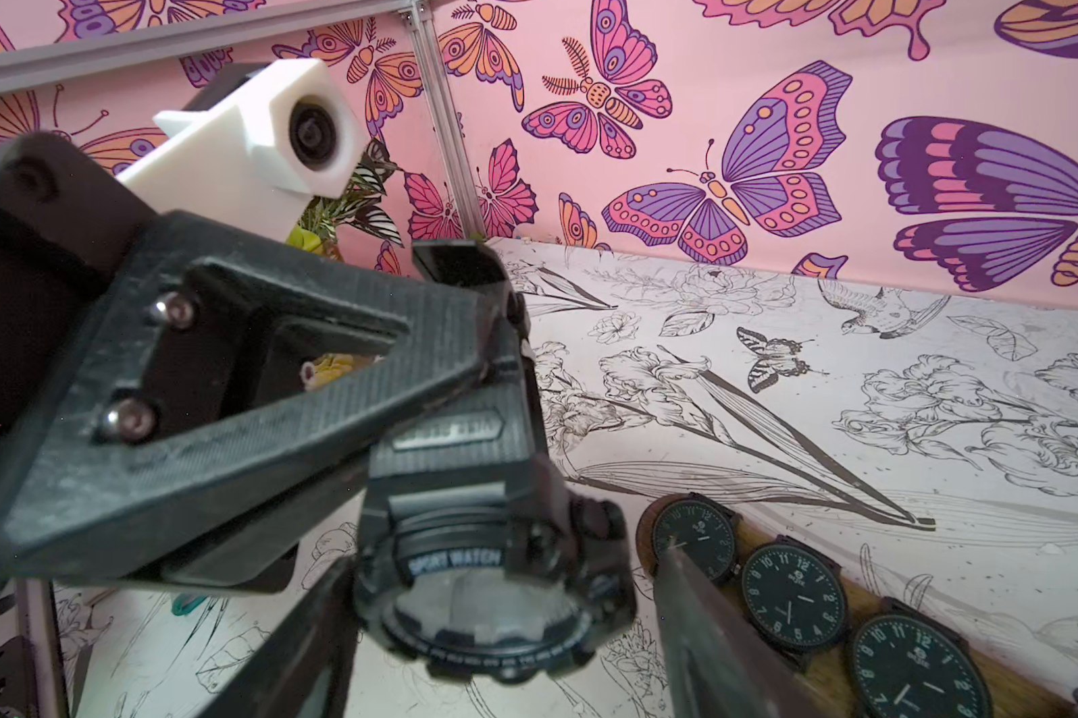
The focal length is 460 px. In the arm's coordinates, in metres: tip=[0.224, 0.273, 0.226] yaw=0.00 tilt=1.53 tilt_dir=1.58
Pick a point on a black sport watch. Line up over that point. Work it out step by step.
Black sport watch: at (495, 579)
Spot straight below the gripper: (511, 583)
Error right in the picture ~ 0.002 m
Error up in the picture ~ -0.013 m
Picture right, in the arm's axes = (cos(yaw), sin(yaw)) = (cos(0.00), sin(0.00)) = (1.000, 0.000)
Picture up, in the arm's axes = (-sin(yaw), cos(yaw)) = (0.000, 1.000)
Move = error right * picture right + error up * picture up = 0.002 * (1.000, 0.000) + (-0.013) * (0.000, 1.000) = (0.002, -0.013) m
Target = tip + move = (0.224, 0.273) + (0.002, -0.013) = (0.226, 0.260) m
Distance to move = sqrt(0.002**2 + (-0.013)**2) = 0.013 m
Already lined up (within 0.02 m)? 0.013 < 0.02, so yes
